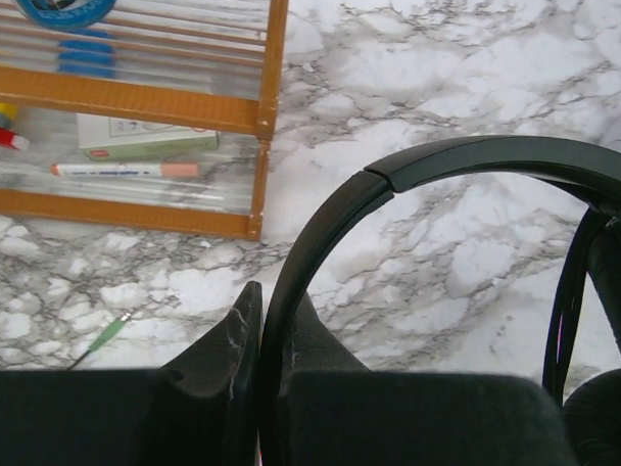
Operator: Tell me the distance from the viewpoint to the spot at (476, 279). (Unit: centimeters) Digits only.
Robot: 43.2
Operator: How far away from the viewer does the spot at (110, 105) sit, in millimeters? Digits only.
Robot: 251
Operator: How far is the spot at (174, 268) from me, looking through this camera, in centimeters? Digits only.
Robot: 39.4
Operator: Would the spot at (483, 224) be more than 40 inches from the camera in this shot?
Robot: no
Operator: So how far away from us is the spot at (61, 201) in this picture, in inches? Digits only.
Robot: 14.5
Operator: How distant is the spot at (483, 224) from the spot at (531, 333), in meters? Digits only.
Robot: 0.115
